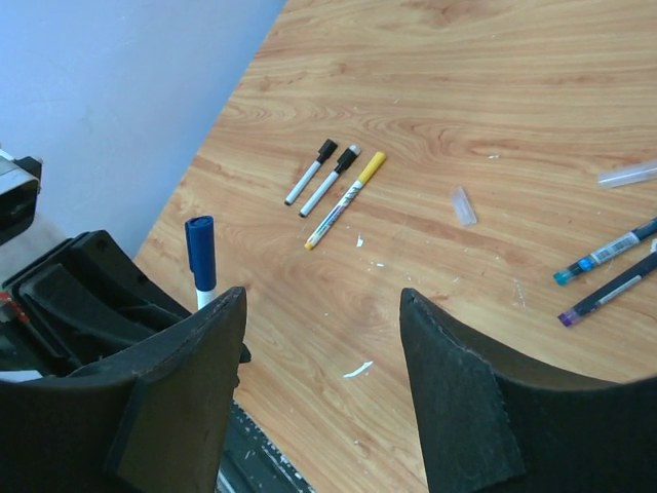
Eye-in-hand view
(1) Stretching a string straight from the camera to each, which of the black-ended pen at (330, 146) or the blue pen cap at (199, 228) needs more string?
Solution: the black-ended pen
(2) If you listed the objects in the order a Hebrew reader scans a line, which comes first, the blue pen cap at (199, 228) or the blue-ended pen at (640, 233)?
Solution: the blue-ended pen
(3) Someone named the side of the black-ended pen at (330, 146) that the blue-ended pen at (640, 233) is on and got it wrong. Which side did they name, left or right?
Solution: left
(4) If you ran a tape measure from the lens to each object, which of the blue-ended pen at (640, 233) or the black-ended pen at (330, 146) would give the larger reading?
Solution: the black-ended pen
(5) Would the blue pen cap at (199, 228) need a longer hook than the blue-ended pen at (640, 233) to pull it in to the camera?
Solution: no
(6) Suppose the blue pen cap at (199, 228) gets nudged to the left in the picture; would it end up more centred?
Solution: no
